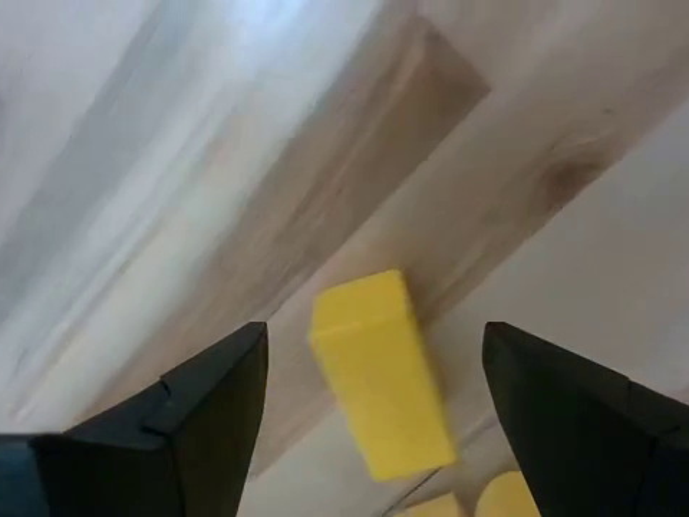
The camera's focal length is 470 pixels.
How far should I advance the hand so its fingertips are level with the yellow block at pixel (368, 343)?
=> Roughly 2.1 cm ahead of the tips.
